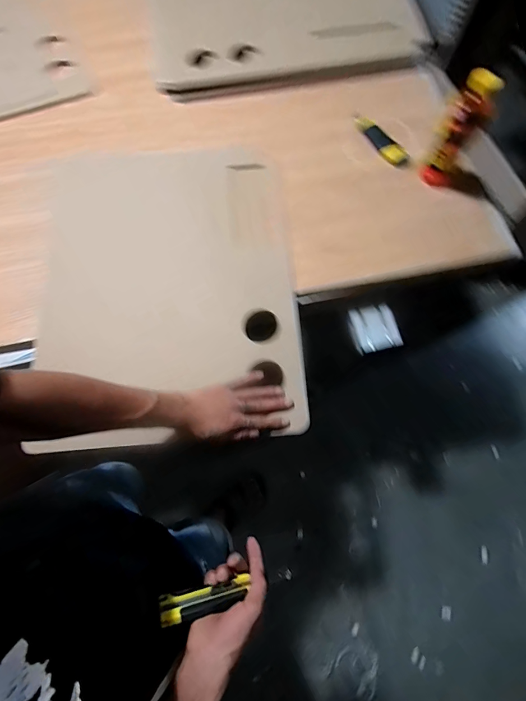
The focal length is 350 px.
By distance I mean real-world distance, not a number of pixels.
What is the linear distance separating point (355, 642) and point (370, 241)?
1308mm

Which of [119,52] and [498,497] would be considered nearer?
[119,52]

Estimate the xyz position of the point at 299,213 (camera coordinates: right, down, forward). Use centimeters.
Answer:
(7.5, -27.8, 71.4)

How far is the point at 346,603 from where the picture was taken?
123.7 centimetres

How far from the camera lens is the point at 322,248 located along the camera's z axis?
2.238 ft

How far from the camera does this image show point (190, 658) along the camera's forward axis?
0.397 metres

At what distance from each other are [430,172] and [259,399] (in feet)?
1.920

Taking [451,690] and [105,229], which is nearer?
[105,229]

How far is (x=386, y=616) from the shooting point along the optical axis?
3.971ft

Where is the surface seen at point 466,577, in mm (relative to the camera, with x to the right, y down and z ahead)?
(722, 803, 1241)

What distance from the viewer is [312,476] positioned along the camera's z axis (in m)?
1.337

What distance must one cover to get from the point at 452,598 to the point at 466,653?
0.480ft

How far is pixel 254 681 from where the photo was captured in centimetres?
117.5

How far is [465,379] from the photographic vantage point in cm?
154.6

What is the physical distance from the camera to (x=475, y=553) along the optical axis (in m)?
1.281

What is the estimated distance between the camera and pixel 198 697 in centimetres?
37.1

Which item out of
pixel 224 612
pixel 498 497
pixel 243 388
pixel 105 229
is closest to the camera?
pixel 224 612

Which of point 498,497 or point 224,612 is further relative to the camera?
point 498,497

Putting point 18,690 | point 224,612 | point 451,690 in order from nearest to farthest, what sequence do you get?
point 18,690 → point 224,612 → point 451,690

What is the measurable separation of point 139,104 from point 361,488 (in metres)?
1.391

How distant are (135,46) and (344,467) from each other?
1.436 meters

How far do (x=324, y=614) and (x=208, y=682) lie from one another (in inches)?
41.74

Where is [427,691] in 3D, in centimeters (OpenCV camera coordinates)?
(52.3, 108.3, 111.5)
